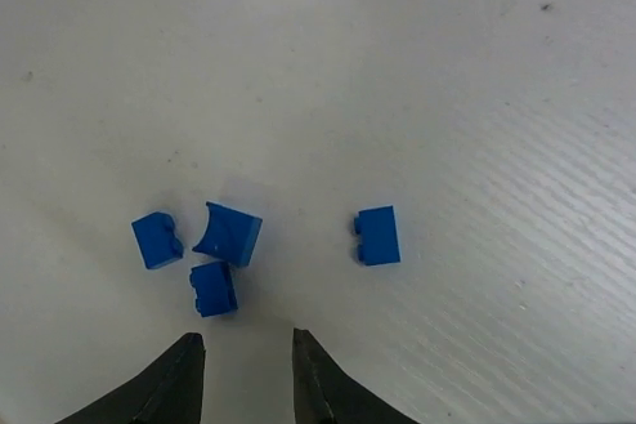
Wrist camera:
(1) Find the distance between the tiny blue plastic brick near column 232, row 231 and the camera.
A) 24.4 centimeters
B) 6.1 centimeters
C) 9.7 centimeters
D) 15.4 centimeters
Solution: D)
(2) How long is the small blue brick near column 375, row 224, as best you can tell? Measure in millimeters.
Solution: 15 millimeters.
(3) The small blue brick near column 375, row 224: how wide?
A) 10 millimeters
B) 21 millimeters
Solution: A)
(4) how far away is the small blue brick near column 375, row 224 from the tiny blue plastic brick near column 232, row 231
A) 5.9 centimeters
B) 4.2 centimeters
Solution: B)
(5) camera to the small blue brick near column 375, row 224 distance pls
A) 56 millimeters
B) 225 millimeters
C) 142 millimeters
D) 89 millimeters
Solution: C)
